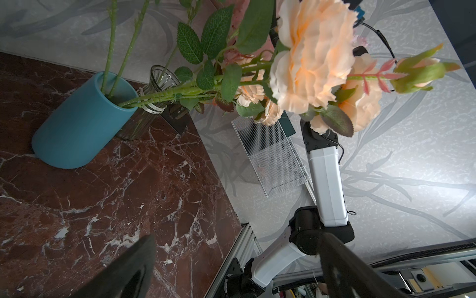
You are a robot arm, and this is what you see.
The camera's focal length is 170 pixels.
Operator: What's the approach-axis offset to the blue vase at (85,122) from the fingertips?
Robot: approx. 7.9 inches
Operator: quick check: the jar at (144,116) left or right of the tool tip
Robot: left
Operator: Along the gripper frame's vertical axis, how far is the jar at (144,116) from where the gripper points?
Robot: down 1.6 inches
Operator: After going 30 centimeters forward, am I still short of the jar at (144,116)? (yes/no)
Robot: yes
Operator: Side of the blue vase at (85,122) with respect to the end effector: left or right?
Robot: left
